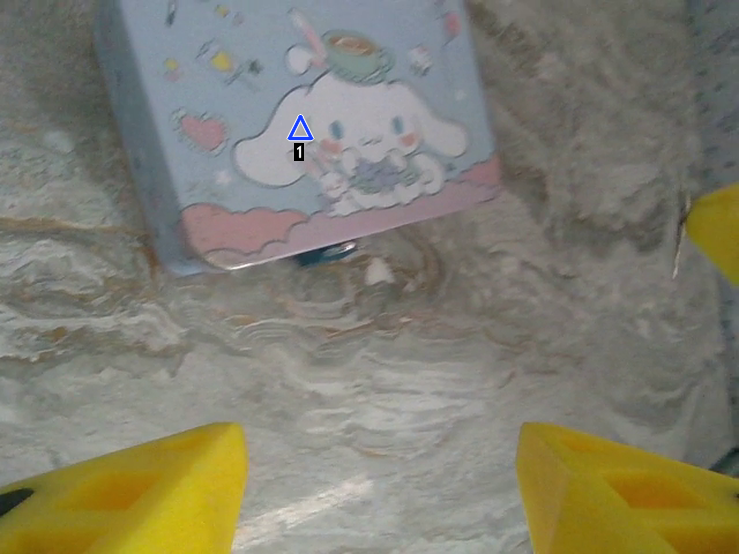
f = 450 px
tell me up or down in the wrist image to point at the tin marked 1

up

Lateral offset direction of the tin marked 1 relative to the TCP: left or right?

left

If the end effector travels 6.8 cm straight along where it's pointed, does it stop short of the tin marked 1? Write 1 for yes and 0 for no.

1

